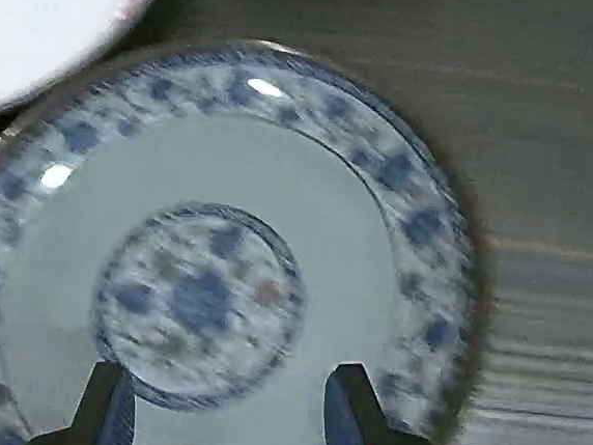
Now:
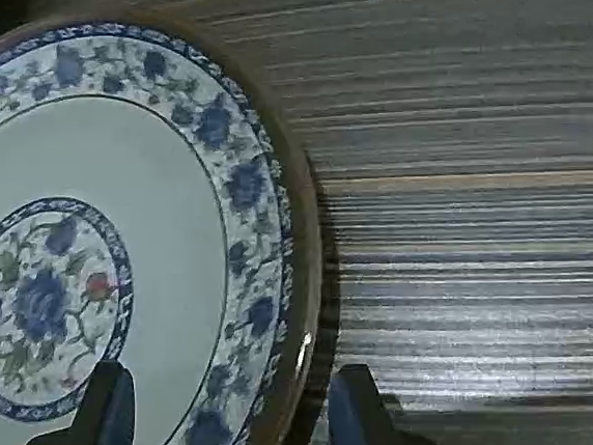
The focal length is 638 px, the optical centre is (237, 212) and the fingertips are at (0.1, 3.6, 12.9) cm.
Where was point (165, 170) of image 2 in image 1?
[338, 200]
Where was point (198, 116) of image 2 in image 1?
[377, 161]
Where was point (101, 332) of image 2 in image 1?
[268, 333]
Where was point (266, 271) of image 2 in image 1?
[442, 299]
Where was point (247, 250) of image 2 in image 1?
[421, 280]
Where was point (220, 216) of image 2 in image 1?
[393, 248]
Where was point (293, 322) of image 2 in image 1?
[473, 342]
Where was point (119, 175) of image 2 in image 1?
[291, 197]
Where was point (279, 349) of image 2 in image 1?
[460, 362]
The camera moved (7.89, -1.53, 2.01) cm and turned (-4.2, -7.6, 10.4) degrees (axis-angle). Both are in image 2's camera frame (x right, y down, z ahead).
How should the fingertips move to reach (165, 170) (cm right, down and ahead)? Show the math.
Same point in image 1: (338, 200)
Lens distortion: small
Corrected for the turn = (338, 200) rotated by (4.2, 7.6, -10.4) degrees = (419, 126)
Shift in x = 419 - 165 = 254 px
Pixels from centre = 419 - 237 = 182 px
Depth = (focal length · move right - pixels from centre · move ahead) / shift = (638 · 7.89 - 182 · 2.01) / 254 = (5033.82 - 365.82) / 254 = 4668 / 254 = 18.4 cm
Right of the camera = (x - centre x) · depth / focal length = (165 - 237) · 18.4 / 638 = -2.1 cm
Down from the camera = (y - centre y) · depth / focal length = (170 - 212) · 18.4 / 638 = -1.2 cm
From the fingertips = (right, down, depth) - fingertips = (-2.1, -1.2, 18.4) - (0.1, 3.6, 12.9) = (-2.2, -4.8, 5.5) cm
Would the fingertips close on that exact spot? no
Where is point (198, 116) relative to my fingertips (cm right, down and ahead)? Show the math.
Same point in image 1: (377, 161)
Lens distortion: small
Corrected for the turn = (377, 161) rotated by (4.2, 7.6, -10.4) degrees = (454, 77)
Shift in x = 454 - 198 = 256 px
Pixels from centre = 454 - 237 = 217 px
Depth = (focal length · move right - pixels from centre · move ahead) / shift = (638 · 7.89 - 217 · 2.01) / 256 = (5033.82 - 436.17) / 256 = 4597.65 / 256 = 18.0 cm
Right of the camera = (x - centre x) · depth / focal length = (198 - 237) · 18.0 / 638 = -1.1 cm
Down from the camera = (y - centre y) · depth / focal length = (116 - 212) · 18.0 / 638 = -2.7 cm
From the fingertips = (right, down, depth) - fingertips = (-1.1, -2.7, 18.0) - (0.1, 3.6, 12.9) = (-1.2, -6.3, 5.1) cm
Would the fingertips close on that exact spot? no
